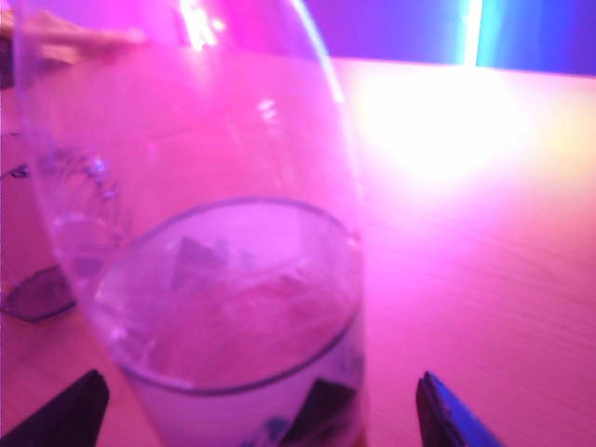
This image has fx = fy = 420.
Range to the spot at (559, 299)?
25.0 cm or so.
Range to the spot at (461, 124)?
Approximately 45.8 cm.
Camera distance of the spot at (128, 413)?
About 22.1 cm.
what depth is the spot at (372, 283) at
Maybe 27.9 cm.
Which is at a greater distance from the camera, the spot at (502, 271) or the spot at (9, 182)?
Farther: the spot at (502, 271)
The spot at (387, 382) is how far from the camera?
Looks like 21.9 cm.
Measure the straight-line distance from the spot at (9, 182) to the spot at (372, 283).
Approximately 22.0 cm.
